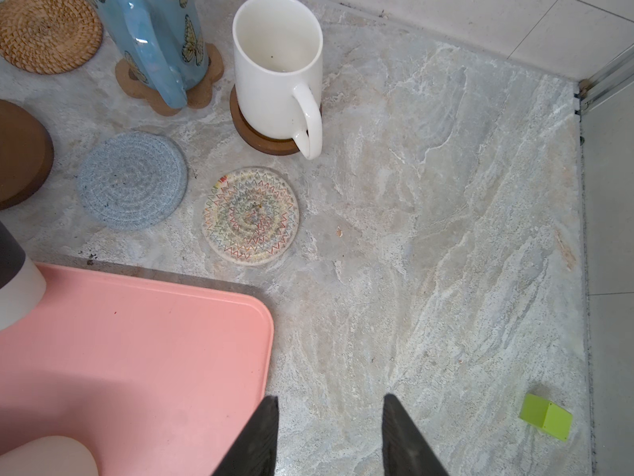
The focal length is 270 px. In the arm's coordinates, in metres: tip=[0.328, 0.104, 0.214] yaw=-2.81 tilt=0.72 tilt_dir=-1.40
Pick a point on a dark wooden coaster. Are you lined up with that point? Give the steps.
Dark wooden coaster: pixel (4, 147)
Where the gripper would land if it went straight down: (295, 355)
Gap right in the image: about -0.297 m
Gap up in the image: about 0.197 m
Image right, in the arm's axes = (cos(yaw), sin(yaw)) = (cos(-2.81), sin(-2.81)) = (-0.946, -0.326)
Image up, in the arm's axes = (-sin(yaw), cos(yaw)) = (0.326, -0.946)
Move = gap right * image right + gap up * image up = -0.297 * (-0.946, -0.326) + 0.197 * (0.326, -0.946) = (0.345, -0.090) m
Target = tip + move = (0.328, 0.104) + (0.345, -0.090) = (0.673, 0.014) m
Length of the move = sqrt(0.345^2 + (-0.090)^2) = 0.357 m
Lined up (within 0.02 m)? 0.357 >= 0.02, so no
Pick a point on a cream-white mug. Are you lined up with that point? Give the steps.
Cream-white mug: pixel (275, 27)
Where the gripper would land if it went straight down: (295, 355)
Gap right in the image: about -0.029 m
Gap up in the image: about 0.299 m
Image right, in the arm's axes = (cos(yaw), sin(yaw)) = (cos(-2.81), sin(-2.81)) = (-0.946, -0.326)
Image up, in the arm's axes = (-sin(yaw), cos(yaw)) = (0.326, -0.946)
Move = gap right * image right + gap up * image up = -0.029 * (-0.946, -0.326) + 0.299 * (0.326, -0.946) = (0.125, -0.273) m
Target = tip + move = (0.328, 0.104) + (0.125, -0.273) = (0.453, -0.169) m
Length of the move = sqrt(0.125^2 + (-0.273)^2) = 0.300 m
Lined up (within 0.02 m)? 0.300 >= 0.02, so no
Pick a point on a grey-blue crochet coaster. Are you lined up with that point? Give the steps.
Grey-blue crochet coaster: pixel (131, 175)
Where the gripper would land if it went straight down: (295, 355)
Gap right in the image: about -0.179 m
Gap up in the image: about 0.178 m
Image right, in the arm's axes = (cos(yaw), sin(yaw)) = (cos(-2.81), sin(-2.81)) = (-0.946, -0.326)
Image up, in the arm's axes = (-sin(yaw), cos(yaw)) = (0.326, -0.946)
Move = gap right * image right + gap up * image up = -0.179 * (-0.946, -0.326) + 0.178 * (0.326, -0.946) = (0.227, -0.110) m
Target = tip + move = (0.328, 0.104) + (0.227, -0.110) = (0.555, -0.006) m
Length of the move = sqrt(0.227^2 + (-0.110)^2) = 0.252 m
Lined up (within 0.02 m)? 0.252 >= 0.02, so no
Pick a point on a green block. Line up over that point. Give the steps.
Green block: pixel (541, 413)
Where the gripper would land if it went straight down: (295, 355)
Gap right in the image: about 0.269 m
Gap up in the image: about -0.060 m
Image right, in the arm's axes = (cos(yaw), sin(yaw)) = (cos(-2.81), sin(-2.81)) = (-0.946, -0.326)
Image up, in the arm's axes = (-sin(yaw), cos(yaw)) = (0.326, -0.946)
Move = gap right * image right + gap up * image up = 0.269 * (-0.946, -0.326) + (-0.060) * (0.326, -0.946) = (-0.274, -0.031) m
Target = tip + move = (0.328, 0.104) + (-0.274, -0.031) = (0.054, 0.073) m
Length of the move = sqrt((-0.274)^2 + (-0.031)^2) = 0.276 m
Lined up already (within 0.02 m)? 0.276 >= 0.02, so no
